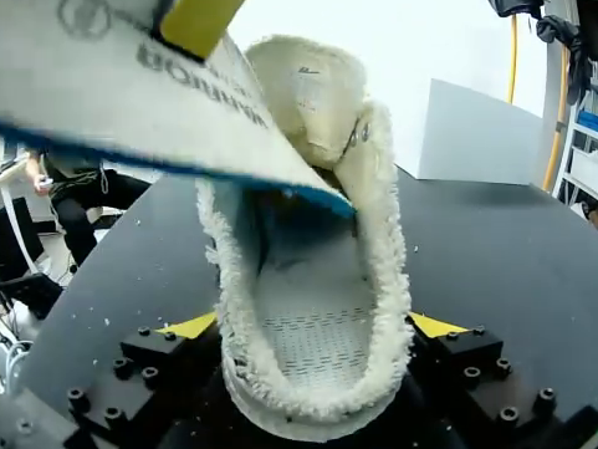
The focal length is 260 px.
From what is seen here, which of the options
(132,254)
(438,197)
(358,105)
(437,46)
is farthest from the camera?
(437,46)

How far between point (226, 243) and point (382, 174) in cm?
6.9

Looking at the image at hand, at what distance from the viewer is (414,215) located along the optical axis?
9.37 inches

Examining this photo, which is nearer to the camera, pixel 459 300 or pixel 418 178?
pixel 459 300

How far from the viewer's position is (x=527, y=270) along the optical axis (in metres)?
0.15

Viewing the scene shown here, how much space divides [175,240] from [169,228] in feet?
0.08

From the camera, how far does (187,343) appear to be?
7.4 centimetres

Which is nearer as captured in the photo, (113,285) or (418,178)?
(113,285)

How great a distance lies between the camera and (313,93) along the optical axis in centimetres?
15.2

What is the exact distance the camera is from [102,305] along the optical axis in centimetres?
12.8

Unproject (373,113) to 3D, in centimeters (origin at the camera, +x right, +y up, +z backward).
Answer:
(3.6, 5.5, -11.8)

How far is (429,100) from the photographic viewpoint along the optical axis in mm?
274

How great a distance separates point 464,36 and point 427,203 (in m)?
1.83

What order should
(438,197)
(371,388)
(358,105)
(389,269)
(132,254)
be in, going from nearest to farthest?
(371,388) < (389,269) < (358,105) < (132,254) < (438,197)

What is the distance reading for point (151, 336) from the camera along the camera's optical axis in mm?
73

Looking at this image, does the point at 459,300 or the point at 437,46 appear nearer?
the point at 459,300

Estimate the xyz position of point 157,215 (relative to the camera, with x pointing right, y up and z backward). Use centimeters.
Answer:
(-14.0, 0.9, -23.1)

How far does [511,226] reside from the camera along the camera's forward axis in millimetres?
220

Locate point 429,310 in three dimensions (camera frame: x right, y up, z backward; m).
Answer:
(0.076, -0.050, -0.133)

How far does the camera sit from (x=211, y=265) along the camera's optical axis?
16.9 cm

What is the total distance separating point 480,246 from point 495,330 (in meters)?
0.10

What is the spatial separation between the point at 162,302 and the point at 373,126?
5.97 inches

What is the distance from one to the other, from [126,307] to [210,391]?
0.08 metres
